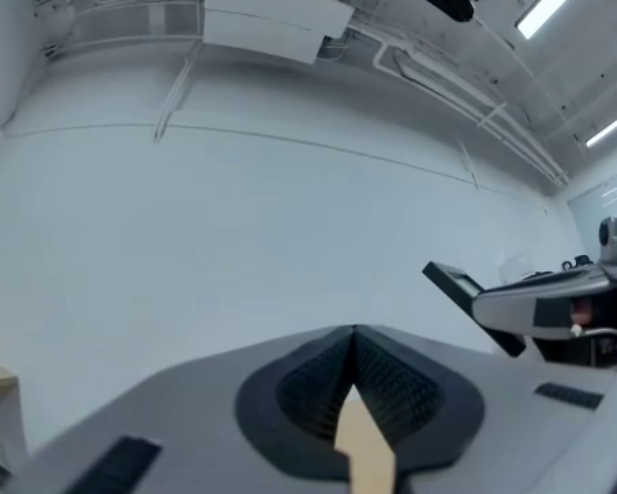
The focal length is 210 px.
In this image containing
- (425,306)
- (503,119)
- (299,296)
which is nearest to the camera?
(299,296)

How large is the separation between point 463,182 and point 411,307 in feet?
4.182

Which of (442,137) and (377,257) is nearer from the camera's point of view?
(377,257)

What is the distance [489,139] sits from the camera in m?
1.998

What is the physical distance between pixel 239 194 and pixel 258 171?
0.515 ft

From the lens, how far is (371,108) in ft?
4.596

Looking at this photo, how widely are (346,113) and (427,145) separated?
0.777 meters

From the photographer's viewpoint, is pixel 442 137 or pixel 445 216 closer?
pixel 445 216

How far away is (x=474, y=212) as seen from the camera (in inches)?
49.89

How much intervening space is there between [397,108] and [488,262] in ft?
5.105

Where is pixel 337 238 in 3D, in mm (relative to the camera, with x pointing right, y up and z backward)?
(133, 40, -935)

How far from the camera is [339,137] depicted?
1174 mm

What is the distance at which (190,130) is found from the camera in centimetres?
94.3

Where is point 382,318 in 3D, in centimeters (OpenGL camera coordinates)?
(31.6, -32.2, -84.6)

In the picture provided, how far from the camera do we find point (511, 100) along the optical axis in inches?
66.01

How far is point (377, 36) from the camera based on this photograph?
856 millimetres

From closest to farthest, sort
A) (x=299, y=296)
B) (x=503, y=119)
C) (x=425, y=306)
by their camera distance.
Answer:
(x=299, y=296) < (x=425, y=306) < (x=503, y=119)

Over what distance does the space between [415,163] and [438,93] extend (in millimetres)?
653

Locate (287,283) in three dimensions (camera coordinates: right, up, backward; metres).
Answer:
(-0.084, -0.142, -0.821)

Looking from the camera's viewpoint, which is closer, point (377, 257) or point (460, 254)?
point (377, 257)

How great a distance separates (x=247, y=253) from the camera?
827mm

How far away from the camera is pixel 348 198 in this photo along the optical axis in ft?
3.370

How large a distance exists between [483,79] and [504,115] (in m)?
1.010
